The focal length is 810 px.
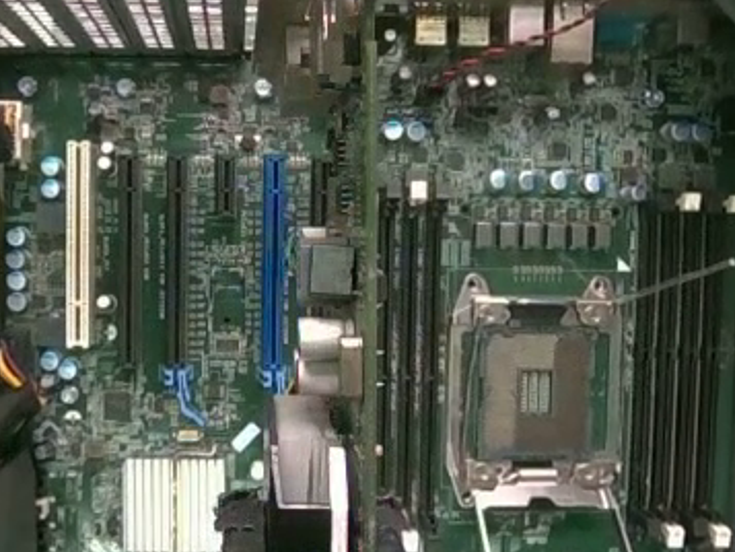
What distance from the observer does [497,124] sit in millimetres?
361

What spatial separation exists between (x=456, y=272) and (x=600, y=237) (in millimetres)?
63

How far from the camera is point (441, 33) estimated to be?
34.0 cm

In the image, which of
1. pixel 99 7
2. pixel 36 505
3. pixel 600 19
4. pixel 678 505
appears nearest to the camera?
pixel 99 7

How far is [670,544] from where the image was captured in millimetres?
360

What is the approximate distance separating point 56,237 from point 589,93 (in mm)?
238

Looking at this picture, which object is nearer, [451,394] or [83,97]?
[83,97]

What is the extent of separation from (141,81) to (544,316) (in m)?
0.201

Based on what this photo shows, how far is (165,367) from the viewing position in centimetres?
33.3

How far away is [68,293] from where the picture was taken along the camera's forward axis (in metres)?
0.321

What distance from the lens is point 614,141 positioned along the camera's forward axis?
0.369 metres

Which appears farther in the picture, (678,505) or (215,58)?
(678,505)

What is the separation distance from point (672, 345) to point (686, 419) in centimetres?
3.3

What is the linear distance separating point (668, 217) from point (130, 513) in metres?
0.265

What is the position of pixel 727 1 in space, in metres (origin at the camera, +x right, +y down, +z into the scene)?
(0.131, -0.101, 0.316)

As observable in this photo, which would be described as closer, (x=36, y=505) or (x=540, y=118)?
(x=36, y=505)

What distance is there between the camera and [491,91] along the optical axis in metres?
0.359

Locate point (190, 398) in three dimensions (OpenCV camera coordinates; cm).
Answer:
(-7.6, 5.3, 34.3)

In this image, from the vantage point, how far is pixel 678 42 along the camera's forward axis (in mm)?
347

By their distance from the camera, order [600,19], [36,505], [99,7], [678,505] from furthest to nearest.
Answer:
[678,505]
[600,19]
[36,505]
[99,7]

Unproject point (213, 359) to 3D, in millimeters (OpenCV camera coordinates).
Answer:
(-67, 36, 345)

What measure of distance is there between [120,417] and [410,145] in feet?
0.562

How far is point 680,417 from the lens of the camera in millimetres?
375
